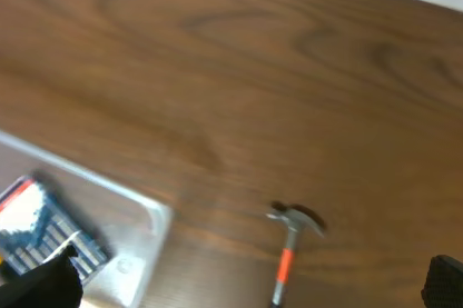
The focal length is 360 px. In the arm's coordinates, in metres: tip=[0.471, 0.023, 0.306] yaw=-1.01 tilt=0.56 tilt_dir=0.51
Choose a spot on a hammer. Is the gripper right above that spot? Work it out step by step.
Hammer: pixel (298, 217)
Where the gripper would land: (240, 220)
Gap right in the picture ≈ 0.064 m
Gap up in the picture ≈ 0.005 m
Picture right, in the arm's axes = (cos(yaw), sin(yaw)) = (cos(-1.01), sin(-1.01)) = (0.532, -0.847)
Picture up, in the arm's axes = (-sin(yaw), cos(yaw)) = (0.847, 0.532)
Move = gap right × picture right + gap up × picture up = 0.064 × (0.532, -0.847) + 0.005 × (0.847, 0.532) = (0.038, -0.052) m
New position = tip + move = (0.471, 0.023) + (0.038, -0.052) = (0.509, -0.029) m
Distance to move = √(0.038² + (-0.052)²) = 0.064 m
Lined up (within 0.02 m)? 0.064 ≥ 0.02, so no
